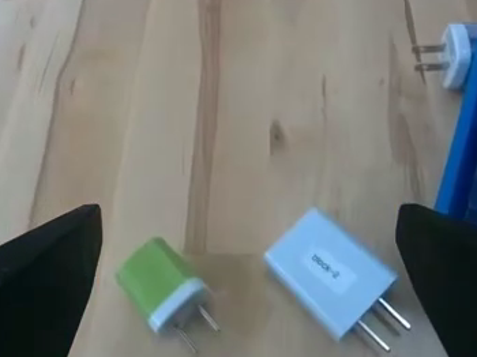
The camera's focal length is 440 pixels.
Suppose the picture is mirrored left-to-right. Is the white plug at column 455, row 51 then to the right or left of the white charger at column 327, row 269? Left.
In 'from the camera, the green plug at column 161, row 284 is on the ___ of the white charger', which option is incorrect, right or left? Right.
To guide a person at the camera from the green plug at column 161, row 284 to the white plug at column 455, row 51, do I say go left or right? Right.
